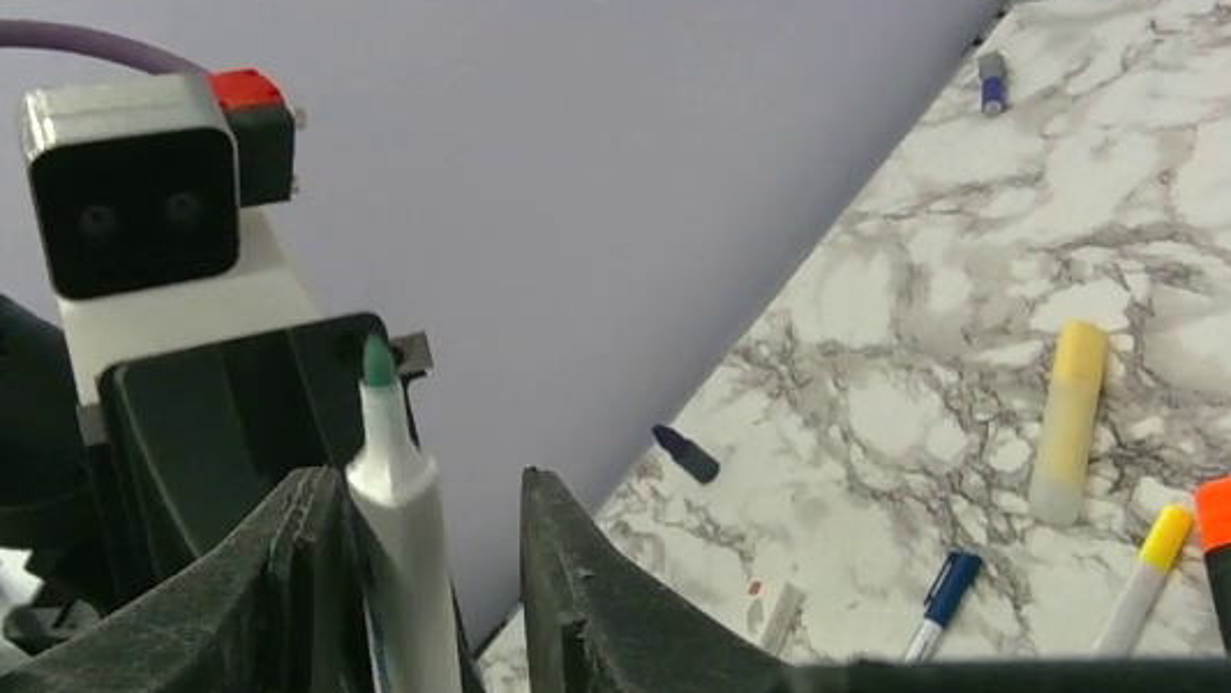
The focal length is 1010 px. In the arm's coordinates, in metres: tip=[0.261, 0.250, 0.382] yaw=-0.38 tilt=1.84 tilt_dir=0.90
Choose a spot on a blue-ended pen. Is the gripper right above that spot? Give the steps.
Blue-ended pen: at (945, 597)
Spot straight below the gripper: below the image
Offset right in the image ~ -0.011 m
Offset up in the image ~ 0.270 m
Image right, in the arm's axes = (cos(yaw), sin(yaw)) = (cos(-0.38), sin(-0.38)) = (0.929, -0.371)
Image up, in the arm's axes = (-sin(yaw), cos(yaw)) = (0.371, 0.929)
Move = offset right * image right + offset up * image up = -0.011 * (0.929, -0.371) + 0.270 * (0.371, 0.929) = (0.090, 0.255) m
Goal = tip + move = (0.261, 0.250) + (0.090, 0.255) = (0.351, 0.505) m
Distance to move = sqrt(0.090**2 + 0.255**2) = 0.270 m
Lined up (within 0.02 m)? 0.270 >= 0.02, so no
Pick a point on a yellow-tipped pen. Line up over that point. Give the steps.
Yellow-tipped pen: at (1146, 574)
Spot straight below the gripper: below the image
Offset right in the image ~ 0.067 m
Offset up in the image ~ 0.217 m
Image right, in the arm's axes = (cos(yaw), sin(yaw)) = (cos(-0.38), sin(-0.38)) = (0.929, -0.371)
Image up, in the arm's axes = (-sin(yaw), cos(yaw)) = (0.371, 0.929)
Move = offset right * image right + offset up * image up = 0.067 * (0.929, -0.371) + 0.217 * (0.371, 0.929) = (0.143, 0.177) m
Goal = tip + move = (0.261, 0.250) + (0.143, 0.177) = (0.404, 0.427) m
Distance to move = sqrt(0.143**2 + 0.177**2) = 0.228 m
Lined up before moving (within 0.02 m)? 0.228 >= 0.02, so no
